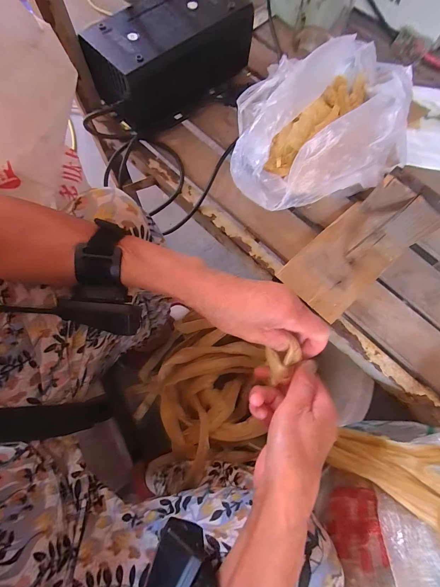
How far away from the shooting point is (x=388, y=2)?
444 millimetres

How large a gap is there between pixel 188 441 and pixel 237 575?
19.4 cm

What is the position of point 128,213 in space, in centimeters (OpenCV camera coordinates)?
(-9.2, -8.1, 28.2)

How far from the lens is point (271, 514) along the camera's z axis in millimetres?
184

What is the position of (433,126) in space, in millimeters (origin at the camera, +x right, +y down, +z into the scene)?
(321, -251, 419)

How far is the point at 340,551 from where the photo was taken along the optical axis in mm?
237

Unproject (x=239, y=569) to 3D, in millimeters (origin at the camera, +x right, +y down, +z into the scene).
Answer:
(13, 179, 181)

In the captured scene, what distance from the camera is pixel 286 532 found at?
0.584 ft

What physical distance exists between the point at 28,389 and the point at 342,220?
0.400 m

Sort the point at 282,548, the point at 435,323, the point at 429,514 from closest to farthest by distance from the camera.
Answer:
the point at 282,548 → the point at 429,514 → the point at 435,323

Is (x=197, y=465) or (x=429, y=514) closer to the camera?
(x=429, y=514)

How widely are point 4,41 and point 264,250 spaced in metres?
0.299

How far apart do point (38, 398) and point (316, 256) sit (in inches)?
13.35

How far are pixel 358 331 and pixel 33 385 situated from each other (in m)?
0.358

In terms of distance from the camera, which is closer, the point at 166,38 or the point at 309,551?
the point at 309,551

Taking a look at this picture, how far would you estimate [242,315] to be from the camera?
0.763 ft

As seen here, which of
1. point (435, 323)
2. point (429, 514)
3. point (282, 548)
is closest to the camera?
point (282, 548)

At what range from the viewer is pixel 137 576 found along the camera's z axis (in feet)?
0.738

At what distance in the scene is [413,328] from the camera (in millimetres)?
333

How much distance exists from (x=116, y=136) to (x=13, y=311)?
0.914 ft

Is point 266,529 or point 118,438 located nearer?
point 266,529

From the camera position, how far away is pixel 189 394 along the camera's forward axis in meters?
0.392

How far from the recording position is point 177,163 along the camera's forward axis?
0.385 metres
